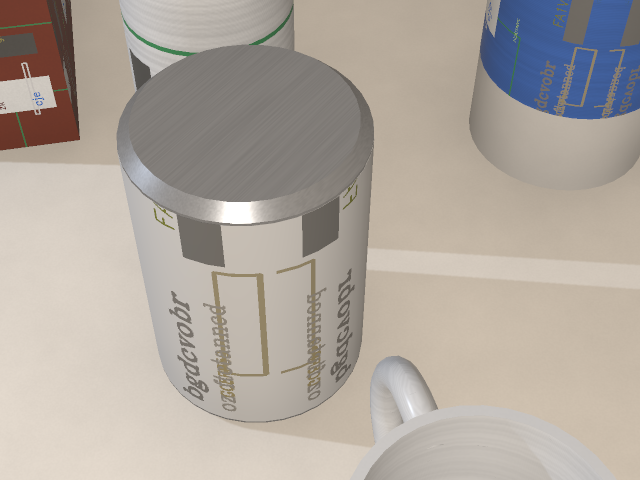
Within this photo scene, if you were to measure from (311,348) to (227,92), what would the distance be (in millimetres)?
85

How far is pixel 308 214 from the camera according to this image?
27.1 cm

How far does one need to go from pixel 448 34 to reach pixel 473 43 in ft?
0.044

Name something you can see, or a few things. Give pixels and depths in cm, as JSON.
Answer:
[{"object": "can", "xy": [251, 226], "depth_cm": 26.8}]

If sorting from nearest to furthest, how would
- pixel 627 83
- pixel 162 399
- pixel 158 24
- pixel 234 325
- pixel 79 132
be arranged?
1. pixel 234 325
2. pixel 158 24
3. pixel 162 399
4. pixel 627 83
5. pixel 79 132

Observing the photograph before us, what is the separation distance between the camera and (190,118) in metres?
0.287

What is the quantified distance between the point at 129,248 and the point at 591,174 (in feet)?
0.624

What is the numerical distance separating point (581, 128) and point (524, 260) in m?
0.056

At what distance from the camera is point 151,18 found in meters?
0.327

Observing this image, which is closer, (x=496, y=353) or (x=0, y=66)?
(x=496, y=353)

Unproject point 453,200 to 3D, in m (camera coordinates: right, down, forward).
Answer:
(0.055, -0.016, 0.418)

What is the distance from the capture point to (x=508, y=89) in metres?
0.399

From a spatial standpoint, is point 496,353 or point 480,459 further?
point 496,353

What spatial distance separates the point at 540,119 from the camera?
1.303 feet

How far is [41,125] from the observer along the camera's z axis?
1.407ft

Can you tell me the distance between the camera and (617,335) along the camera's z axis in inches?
14.70

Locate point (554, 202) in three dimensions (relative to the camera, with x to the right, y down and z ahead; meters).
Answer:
(0.097, -0.015, 0.417)

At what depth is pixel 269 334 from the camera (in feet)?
1.003
